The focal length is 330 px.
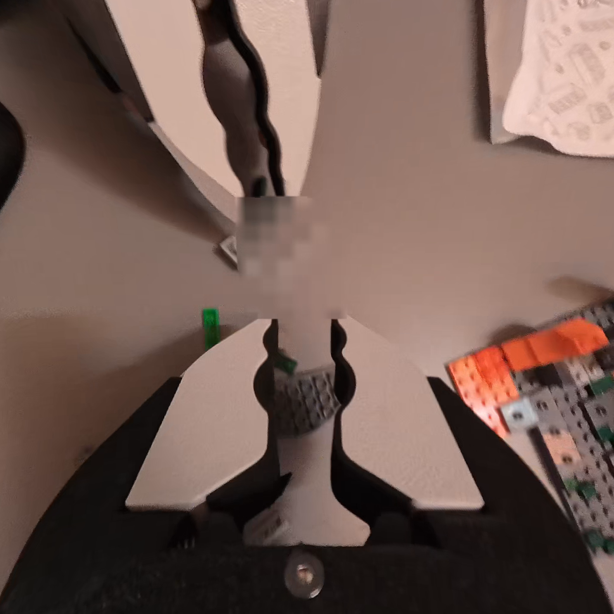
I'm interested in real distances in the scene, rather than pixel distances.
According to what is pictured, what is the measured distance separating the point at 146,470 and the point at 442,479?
61mm

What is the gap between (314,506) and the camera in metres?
0.167

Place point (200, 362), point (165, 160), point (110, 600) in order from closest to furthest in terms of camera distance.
point (110, 600)
point (200, 362)
point (165, 160)

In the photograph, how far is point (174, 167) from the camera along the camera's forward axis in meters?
0.207

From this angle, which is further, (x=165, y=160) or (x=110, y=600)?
(x=165, y=160)

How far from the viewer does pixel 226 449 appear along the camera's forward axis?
70mm

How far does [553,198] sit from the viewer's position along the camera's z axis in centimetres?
22.6

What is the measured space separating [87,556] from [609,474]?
9.93 inches

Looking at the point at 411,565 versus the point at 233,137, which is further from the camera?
the point at 233,137

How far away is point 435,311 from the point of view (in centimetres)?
20.0

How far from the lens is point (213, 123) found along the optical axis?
139 mm

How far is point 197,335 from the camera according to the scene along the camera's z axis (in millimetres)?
184

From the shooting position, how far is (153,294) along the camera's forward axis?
18.7 centimetres

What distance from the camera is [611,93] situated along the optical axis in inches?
9.52

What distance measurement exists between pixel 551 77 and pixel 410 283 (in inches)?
6.92

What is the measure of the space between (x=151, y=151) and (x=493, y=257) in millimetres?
216

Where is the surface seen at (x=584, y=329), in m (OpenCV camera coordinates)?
(0.140, 0.013, 0.168)

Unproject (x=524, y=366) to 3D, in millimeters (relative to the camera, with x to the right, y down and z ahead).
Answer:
(121, 34, 183)

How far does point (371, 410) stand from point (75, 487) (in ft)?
0.215

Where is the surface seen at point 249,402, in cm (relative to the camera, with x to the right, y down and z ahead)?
(-1.5, 2.5, 8.3)

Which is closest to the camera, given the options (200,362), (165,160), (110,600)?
(110,600)

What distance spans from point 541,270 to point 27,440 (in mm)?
307

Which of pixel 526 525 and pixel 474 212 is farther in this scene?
pixel 474 212
